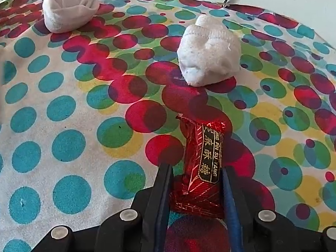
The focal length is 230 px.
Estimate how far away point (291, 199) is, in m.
0.127
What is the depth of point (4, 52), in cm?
16.2
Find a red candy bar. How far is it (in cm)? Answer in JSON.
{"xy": [203, 155], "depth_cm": 11.7}
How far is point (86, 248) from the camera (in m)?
0.065
